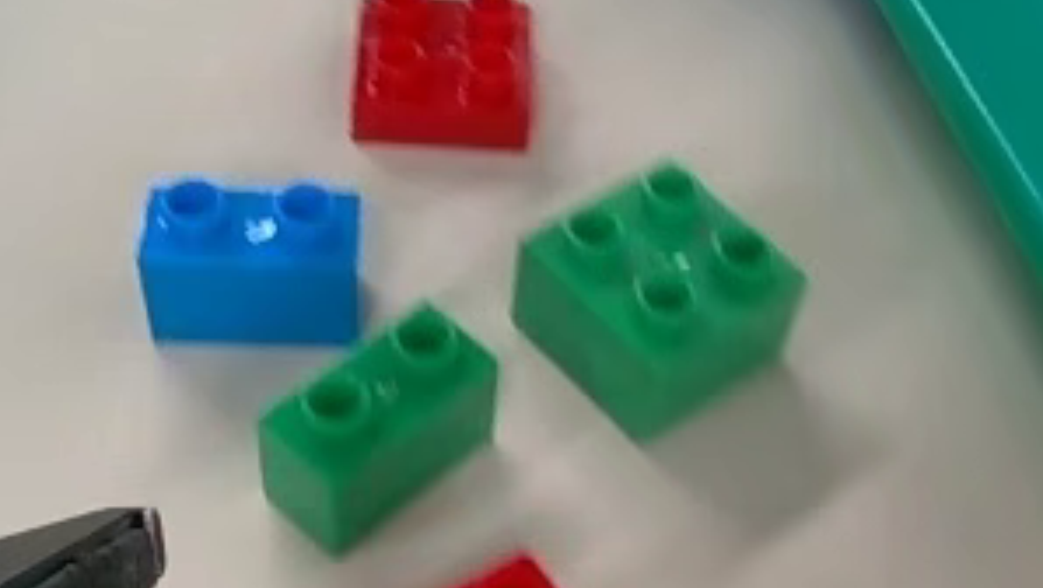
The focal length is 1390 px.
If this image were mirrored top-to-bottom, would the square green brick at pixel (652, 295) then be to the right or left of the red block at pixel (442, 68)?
Right.

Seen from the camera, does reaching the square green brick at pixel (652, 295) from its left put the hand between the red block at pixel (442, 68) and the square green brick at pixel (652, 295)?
Yes.

